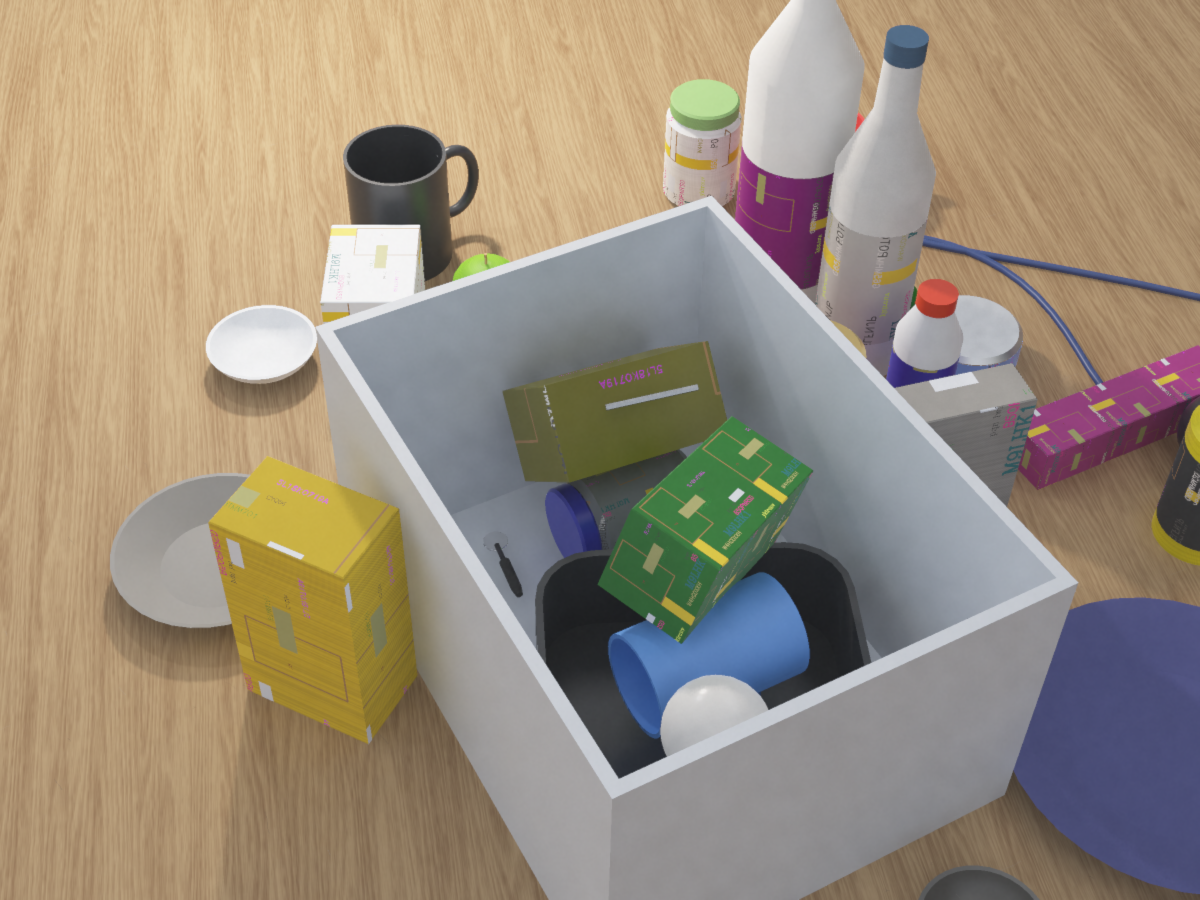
Guess how far the mug @ [411, 199] is from the lens. (Unit: feet) Round it.
roughly 5 feet
I want the one farther from the camera, pixel [288, 842] or the bowl @ [261, 344].
the bowl @ [261, 344]
Let me know the depth of the box @ [1109, 419]. (Unit: feet) Round it.
roughly 4 feet
